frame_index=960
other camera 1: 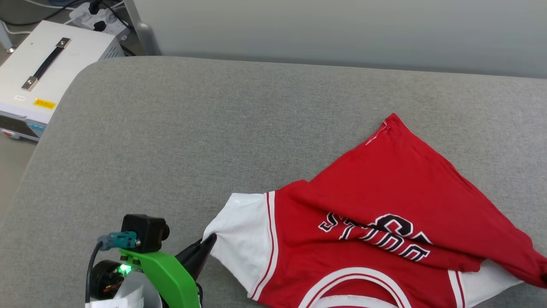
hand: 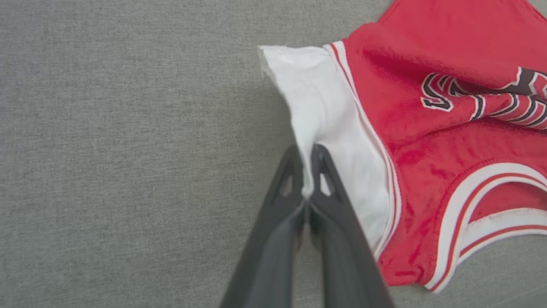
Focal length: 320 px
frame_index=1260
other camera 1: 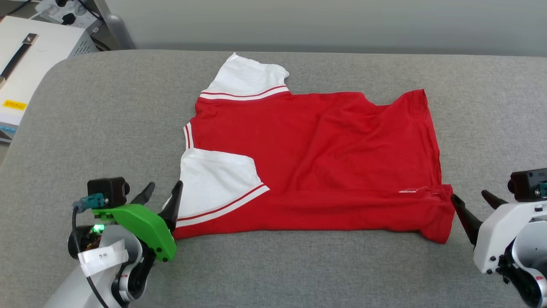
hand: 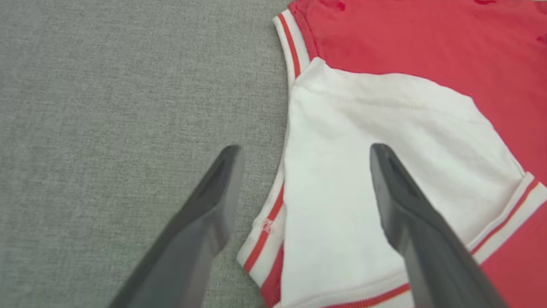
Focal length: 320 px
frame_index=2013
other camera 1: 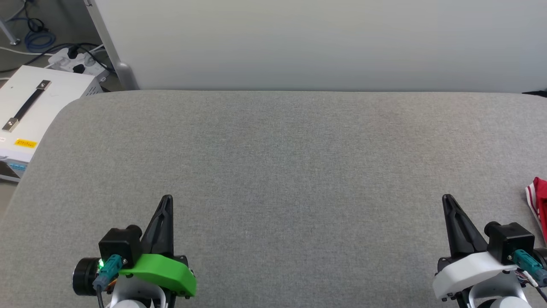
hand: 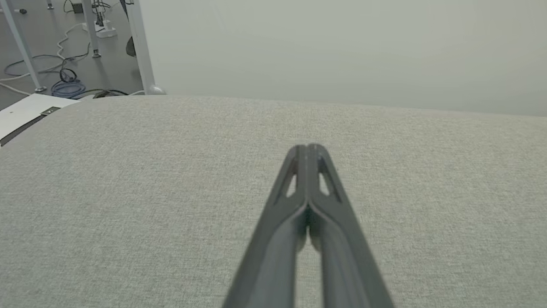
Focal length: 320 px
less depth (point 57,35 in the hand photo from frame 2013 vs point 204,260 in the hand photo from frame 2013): point 204,260 in the hand photo from frame 2013
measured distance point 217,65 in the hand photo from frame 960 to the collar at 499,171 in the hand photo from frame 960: 0.240m
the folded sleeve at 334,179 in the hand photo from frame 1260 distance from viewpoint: 0.162m
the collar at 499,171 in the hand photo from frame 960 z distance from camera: 0.249m
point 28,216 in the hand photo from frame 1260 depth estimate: 0.144m
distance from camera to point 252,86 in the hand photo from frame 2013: 0.709m
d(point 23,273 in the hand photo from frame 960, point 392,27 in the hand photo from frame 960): 0.314m
